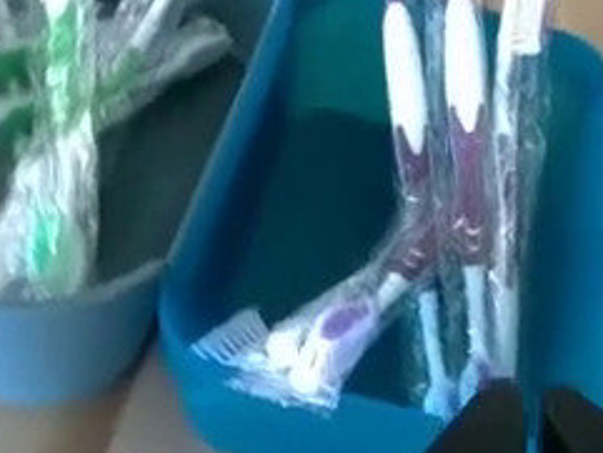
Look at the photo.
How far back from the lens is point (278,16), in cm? about 30.3 cm
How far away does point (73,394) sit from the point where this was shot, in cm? about 25.6 cm
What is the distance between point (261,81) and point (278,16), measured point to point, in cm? about 2.8 cm
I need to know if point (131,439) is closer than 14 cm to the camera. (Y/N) N
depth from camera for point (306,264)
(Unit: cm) about 31.4 cm
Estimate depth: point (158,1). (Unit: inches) about 12.2 in
